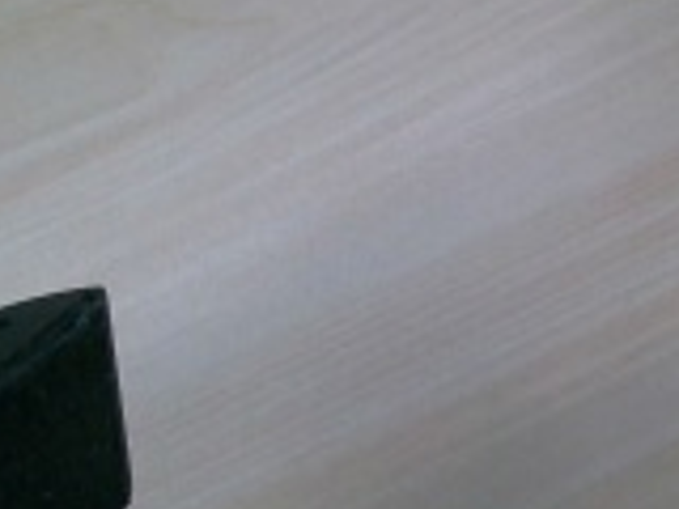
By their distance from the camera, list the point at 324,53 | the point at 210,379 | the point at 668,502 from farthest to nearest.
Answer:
the point at 324,53
the point at 210,379
the point at 668,502

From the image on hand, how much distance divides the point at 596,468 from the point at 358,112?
95 mm

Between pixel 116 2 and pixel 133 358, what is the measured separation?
0.284 feet

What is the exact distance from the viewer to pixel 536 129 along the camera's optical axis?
0.681ft

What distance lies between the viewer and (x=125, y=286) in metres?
0.206

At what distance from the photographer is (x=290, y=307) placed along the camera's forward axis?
200mm

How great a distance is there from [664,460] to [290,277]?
0.287 feet

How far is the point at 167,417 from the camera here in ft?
0.640

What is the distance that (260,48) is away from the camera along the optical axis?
0.223 meters

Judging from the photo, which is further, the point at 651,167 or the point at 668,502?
the point at 651,167

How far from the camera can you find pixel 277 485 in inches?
7.37

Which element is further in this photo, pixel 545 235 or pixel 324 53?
pixel 324 53

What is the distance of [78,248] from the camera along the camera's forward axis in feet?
0.691

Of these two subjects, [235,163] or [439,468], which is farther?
[235,163]

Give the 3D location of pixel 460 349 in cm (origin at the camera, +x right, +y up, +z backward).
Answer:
(2.6, -2.0, -19.2)

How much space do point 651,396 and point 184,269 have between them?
4.04 inches

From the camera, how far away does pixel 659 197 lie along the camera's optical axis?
0.198 m

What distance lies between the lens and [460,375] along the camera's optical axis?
0.190m

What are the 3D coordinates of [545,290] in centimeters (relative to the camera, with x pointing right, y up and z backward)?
(4.4, -0.8, -19.4)

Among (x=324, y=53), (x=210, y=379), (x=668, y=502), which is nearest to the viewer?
(x=668, y=502)

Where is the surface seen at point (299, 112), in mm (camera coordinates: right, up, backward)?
(-8, 32, -216)

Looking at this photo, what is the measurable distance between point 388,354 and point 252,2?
0.091 metres

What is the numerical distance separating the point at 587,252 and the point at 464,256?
27mm
